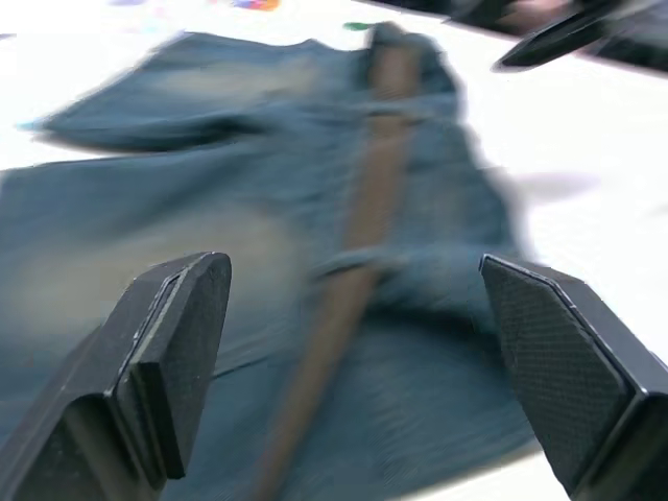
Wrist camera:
What's the depth to the spot at (366, 71)? Tell me briefly.

About 43.1 centimetres from the camera.

What's the depth to the belt at (366, 210)? Tell me briefly.

About 28.7 centimetres from the camera.

What's the depth to the spot at (504, 209)? Tell me briefly.

About 30.7 centimetres from the camera.

What's the depth to the spot at (193, 144)? Tell me briefly.

About 33.6 centimetres from the camera.

What's the depth to the spot at (444, 390)? Tell me briefly.

About 19.1 centimetres from the camera.

What's the depth to the spot at (475, 156)? Tell me briefly.

About 37.2 centimetres from the camera.

The spot at (267, 341) — depth? Tell me briefly.

Around 21.0 centimetres.

how far is it the spot at (366, 71) to the belt at (366, 210)
Tell me briefly.

Best guess: 21.5 centimetres.

